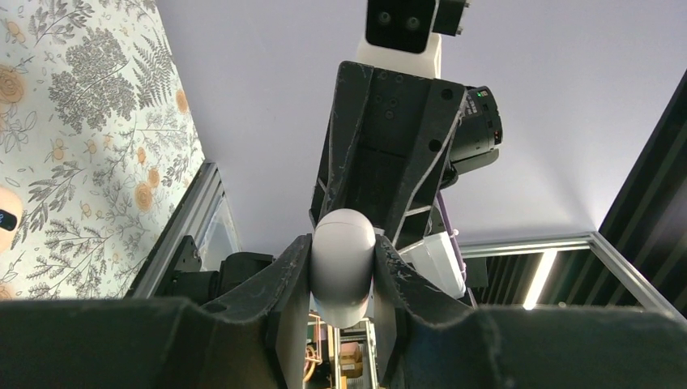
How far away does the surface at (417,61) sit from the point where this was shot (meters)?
approx. 0.223 meters
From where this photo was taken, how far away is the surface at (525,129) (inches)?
approx. 28.4 inches
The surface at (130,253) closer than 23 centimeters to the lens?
no
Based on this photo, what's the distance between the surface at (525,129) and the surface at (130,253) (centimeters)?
approx. 73.6 centimeters
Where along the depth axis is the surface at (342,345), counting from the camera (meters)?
approx. 4.239 meters
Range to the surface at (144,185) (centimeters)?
approx. 46.6 centimeters
